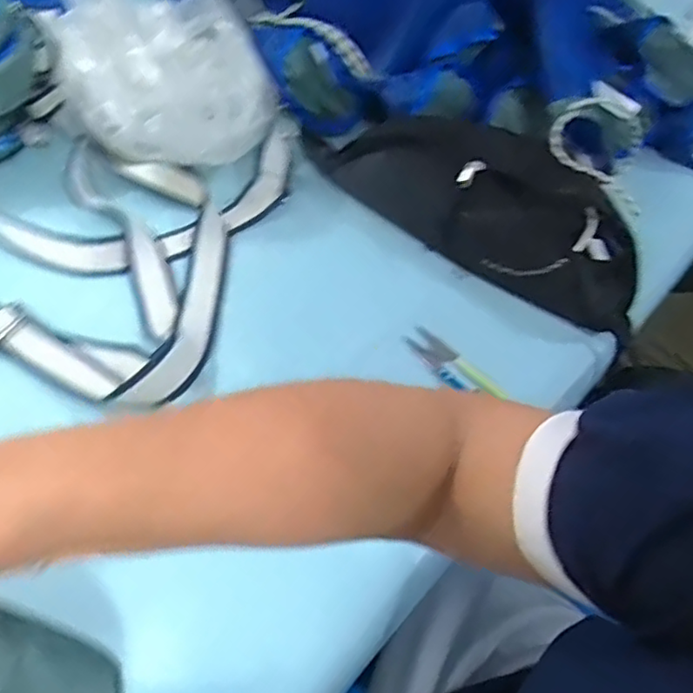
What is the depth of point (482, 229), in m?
0.548
